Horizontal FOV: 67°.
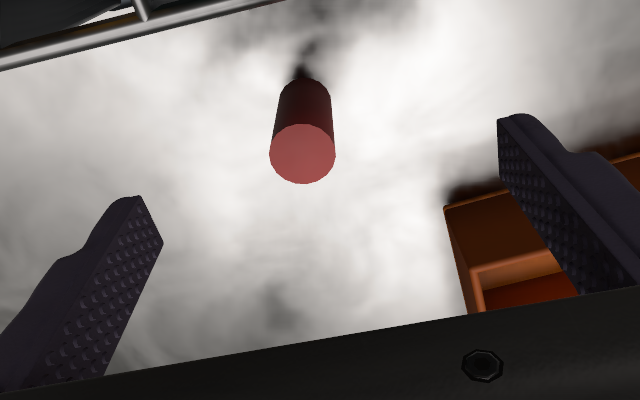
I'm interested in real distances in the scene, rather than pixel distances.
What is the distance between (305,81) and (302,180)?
5.5 cm

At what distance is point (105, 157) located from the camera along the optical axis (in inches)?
9.52

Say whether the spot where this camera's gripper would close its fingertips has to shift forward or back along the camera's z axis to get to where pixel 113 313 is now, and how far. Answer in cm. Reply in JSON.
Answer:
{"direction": "back", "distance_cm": 2.6}

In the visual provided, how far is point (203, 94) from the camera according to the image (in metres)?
0.225

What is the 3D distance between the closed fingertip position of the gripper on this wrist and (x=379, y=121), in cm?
9.2

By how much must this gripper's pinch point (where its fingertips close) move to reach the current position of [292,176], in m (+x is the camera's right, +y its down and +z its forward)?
(-0.010, -0.004, 0.033)

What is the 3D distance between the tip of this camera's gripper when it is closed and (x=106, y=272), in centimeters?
6.5

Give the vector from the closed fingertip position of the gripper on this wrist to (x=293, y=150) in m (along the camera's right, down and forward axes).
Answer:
(-0.009, -0.014, 0.027)

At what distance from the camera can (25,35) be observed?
131mm

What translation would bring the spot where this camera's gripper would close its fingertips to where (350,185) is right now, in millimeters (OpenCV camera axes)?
(16, -3, 99)

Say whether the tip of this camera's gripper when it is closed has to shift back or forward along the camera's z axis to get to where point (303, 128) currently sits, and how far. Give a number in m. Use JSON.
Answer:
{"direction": "forward", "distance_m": 0.023}

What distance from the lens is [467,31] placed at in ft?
0.695

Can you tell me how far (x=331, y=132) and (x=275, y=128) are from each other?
0.021 meters

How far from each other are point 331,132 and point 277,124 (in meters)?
0.021

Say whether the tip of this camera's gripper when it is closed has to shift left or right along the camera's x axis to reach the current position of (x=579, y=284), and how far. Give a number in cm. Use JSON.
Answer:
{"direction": "right", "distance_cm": 5.5}

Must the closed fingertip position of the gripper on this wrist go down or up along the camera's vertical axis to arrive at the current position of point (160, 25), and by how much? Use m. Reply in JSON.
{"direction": "up", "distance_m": 0.037}

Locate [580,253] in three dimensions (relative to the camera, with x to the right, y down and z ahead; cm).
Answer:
(5.3, 1.1, 9.8)

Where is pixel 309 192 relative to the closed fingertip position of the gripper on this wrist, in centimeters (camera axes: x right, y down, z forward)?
(-0.5, 0.1, 10.1)

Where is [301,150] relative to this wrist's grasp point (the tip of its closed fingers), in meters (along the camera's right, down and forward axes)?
(-0.006, -0.014, 0.028)

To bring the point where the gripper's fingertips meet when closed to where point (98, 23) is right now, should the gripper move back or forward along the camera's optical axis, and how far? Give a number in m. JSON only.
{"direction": "back", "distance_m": 0.034}
